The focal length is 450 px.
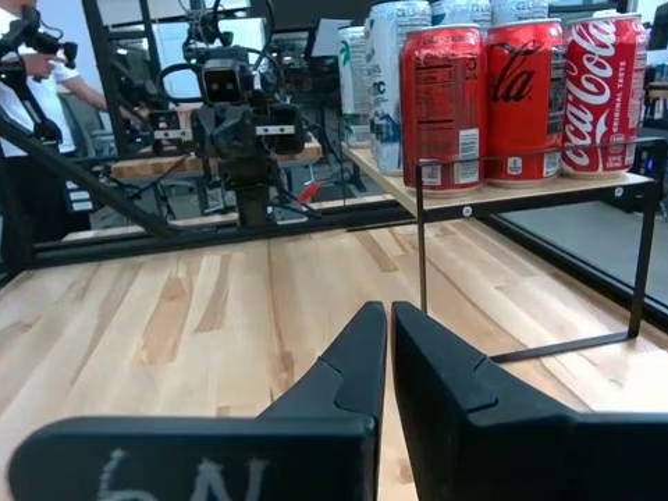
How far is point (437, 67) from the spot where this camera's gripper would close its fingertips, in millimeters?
276

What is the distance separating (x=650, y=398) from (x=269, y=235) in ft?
1.91

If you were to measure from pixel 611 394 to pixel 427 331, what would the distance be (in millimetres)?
342

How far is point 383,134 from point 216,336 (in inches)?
10.72

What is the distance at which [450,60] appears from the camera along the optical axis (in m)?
0.33

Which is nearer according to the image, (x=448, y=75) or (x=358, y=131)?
(x=448, y=75)

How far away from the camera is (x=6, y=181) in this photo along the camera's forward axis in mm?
687

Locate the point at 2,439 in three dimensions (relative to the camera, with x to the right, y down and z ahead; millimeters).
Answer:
(-266, 151, 371)

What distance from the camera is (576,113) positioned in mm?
357

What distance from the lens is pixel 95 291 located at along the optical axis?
24.90 inches

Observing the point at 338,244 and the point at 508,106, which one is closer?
the point at 508,106

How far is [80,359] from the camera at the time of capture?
0.47m

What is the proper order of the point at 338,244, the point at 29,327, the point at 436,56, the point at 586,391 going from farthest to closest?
the point at 338,244, the point at 29,327, the point at 586,391, the point at 436,56

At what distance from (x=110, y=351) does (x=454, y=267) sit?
0.42 metres

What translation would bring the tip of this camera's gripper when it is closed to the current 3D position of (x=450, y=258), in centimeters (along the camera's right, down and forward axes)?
(15.0, -0.7, 52.5)

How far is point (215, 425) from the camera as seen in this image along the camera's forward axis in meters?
0.04

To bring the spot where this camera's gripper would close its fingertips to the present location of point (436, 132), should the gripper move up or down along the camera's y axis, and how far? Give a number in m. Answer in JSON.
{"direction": "up", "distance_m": 0.108}

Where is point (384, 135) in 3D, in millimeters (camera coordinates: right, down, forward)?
(50, -113, 442)

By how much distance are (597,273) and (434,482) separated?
1.735 feet

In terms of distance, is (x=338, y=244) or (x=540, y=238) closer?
(x=540, y=238)

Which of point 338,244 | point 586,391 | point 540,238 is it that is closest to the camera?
point 586,391

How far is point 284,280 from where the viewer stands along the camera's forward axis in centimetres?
60.9

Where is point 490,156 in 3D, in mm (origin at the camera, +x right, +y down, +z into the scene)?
(128, -77, 364)

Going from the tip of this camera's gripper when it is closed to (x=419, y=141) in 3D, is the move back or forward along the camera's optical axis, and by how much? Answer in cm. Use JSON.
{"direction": "forward", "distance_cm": 24.2}

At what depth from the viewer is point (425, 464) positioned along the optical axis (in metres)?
0.08

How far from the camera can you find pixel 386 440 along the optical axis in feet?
1.01

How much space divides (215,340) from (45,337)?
20.6 centimetres
